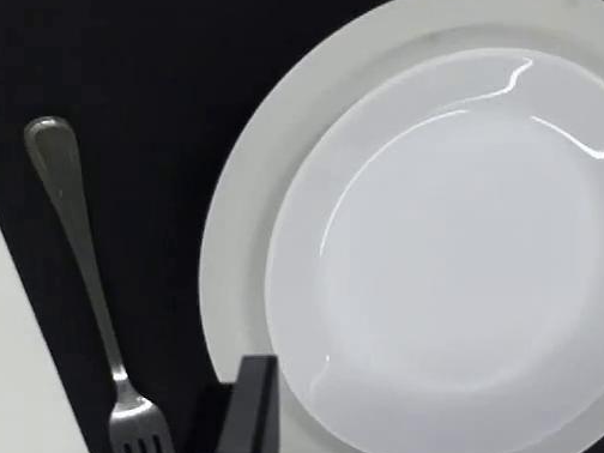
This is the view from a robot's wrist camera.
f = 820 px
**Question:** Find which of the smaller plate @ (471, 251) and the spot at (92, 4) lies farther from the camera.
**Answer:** smaller plate @ (471, 251)

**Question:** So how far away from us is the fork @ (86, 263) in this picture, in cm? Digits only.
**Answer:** 33.3

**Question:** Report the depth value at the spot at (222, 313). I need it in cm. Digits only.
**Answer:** 33.2

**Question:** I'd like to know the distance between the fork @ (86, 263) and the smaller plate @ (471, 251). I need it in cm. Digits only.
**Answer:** 16.5

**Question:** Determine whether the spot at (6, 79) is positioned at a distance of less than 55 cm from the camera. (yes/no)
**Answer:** yes

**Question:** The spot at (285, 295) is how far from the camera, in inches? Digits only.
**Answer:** 13.6

